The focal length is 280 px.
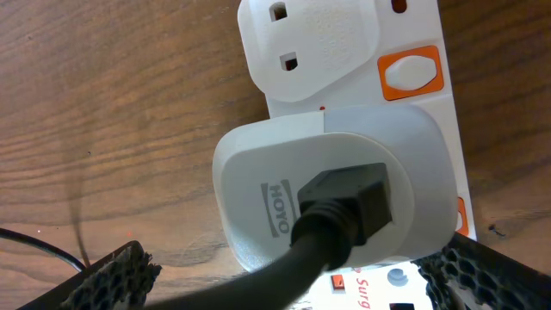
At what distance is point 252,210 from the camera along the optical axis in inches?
3.15

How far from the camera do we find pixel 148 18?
0.148 meters

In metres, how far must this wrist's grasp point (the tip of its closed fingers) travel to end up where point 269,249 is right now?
0.017

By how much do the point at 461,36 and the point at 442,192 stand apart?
0.075 meters

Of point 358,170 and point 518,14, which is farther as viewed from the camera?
point 518,14

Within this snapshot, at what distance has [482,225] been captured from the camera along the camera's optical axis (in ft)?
0.374

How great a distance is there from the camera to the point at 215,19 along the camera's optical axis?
0.136 m

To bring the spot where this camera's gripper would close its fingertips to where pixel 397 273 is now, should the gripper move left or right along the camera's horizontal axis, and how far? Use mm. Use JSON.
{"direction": "right", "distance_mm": 46}

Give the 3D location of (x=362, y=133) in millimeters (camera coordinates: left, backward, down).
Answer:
(-22, -69, -5)

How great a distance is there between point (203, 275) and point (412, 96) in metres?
0.141

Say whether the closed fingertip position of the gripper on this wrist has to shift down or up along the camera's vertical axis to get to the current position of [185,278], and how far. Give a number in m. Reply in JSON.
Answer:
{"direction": "down", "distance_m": 0.039}

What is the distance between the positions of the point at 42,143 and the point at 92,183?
0.049 m

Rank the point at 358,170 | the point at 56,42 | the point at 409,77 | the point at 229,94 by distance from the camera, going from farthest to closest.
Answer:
the point at 56,42, the point at 229,94, the point at 409,77, the point at 358,170

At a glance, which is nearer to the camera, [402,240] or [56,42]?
[402,240]

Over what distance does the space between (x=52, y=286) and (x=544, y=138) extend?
0.301 meters

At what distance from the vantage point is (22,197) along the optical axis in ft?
0.657

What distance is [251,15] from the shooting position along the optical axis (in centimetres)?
10.0

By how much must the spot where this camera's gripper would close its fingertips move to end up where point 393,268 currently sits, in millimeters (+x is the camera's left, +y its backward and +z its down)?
(-45, -8, 8)

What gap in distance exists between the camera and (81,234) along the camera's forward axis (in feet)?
0.612

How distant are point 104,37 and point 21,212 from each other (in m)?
0.147

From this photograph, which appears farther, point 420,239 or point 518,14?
point 518,14

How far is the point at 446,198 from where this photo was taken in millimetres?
67

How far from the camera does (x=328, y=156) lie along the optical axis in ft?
0.232

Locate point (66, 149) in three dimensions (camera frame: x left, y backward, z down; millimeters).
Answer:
(134, -180, -3)

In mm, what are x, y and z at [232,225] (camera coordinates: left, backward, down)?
(12, -84, 21)

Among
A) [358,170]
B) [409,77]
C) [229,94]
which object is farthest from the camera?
[229,94]

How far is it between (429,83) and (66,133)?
204mm
